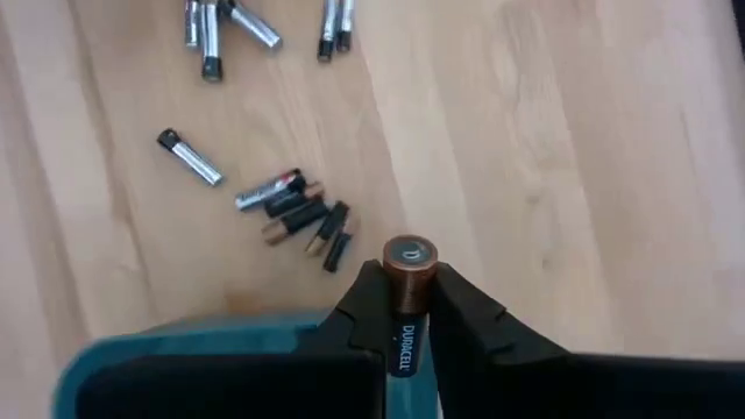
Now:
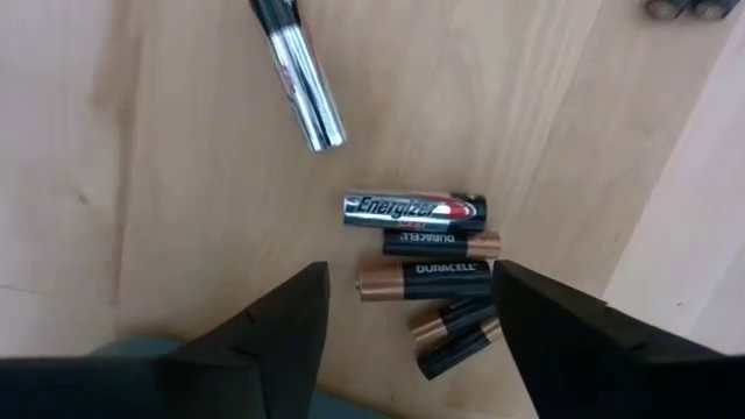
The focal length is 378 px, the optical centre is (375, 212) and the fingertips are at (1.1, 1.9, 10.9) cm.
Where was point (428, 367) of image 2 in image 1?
[329, 265]
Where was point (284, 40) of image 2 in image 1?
[177, 148]
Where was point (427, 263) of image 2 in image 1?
[292, 211]
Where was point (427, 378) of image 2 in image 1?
[331, 271]
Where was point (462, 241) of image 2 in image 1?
[301, 192]
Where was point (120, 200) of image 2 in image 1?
[141, 261]
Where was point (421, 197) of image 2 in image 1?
[268, 182]
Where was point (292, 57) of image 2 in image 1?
[183, 153]
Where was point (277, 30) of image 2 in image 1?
[173, 146]
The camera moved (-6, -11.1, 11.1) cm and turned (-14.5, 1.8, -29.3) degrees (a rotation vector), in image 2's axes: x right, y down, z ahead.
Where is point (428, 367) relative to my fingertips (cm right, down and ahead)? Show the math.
Same point in image 1: (329, 265)
Lens distortion: small
With the camera's turn undone = (329, 265) rotated by (14.5, -1.8, 29.3) degrees = (321, 140)
Shift in y = 140 - 367 = -227 px
Pixels from centre = 140 - 212 = -72 px
Depth = (focal length × move down - pixels from centre × move ahead) / shift = (378 × (-11.1) - (-72) × 11.1) / (-227) = (-4195.8 - (-799.2)) / (-227) = -3396.6 / (-227) = 15.0 cm
Right of the camera = (x - centre x) × depth / focal length = (428 - 375) × 15.0 / 378 = 2.1 cm
Down from the camera = (y - centre y) × depth / focal length = (367 - 212) × 15.0 / 378 = 6.2 cm
Offset = (right, down, depth) - fingertips = (2.1, 6.2, 15.0) - (1.1, 1.9, 10.9) = (1.0, 4.3, 4.1) cm
Between the fingers? no
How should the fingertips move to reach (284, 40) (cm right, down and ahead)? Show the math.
Same point in image 1: (177, 148)
Lens distortion: small
With the camera's turn undone = (177, 148) rotated by (14.5, -1.8, 29.3) degrees = (229, -63)
Shift in y = -63 - 40 = -103 px
Pixels from centre = -63 - 212 = -275 px
Depth = (focal length × move down - pixels from centre × move ahead) / shift = (378 × (-11.1) - (-275) × 11.1) / (-103) = (-4195.8 - (-3052.5)) / (-103) = -1143.3 / (-103) = 11.1 cm
Right of the camera = (x - centre x) × depth / focal length = (284 - 375) × 11.1 / 378 = -2.7 cm
Down from the camera = (y - centre y) × depth / focal length = (40 - 212) × 11.1 / 378 = -5.1 cm
Offset = (right, down, depth) - fingertips = (-2.7, -5.1, 11.1) - (1.1, 1.9, 10.9) = (-3.8, -7.0, 0.2) cm
Between the fingers? no
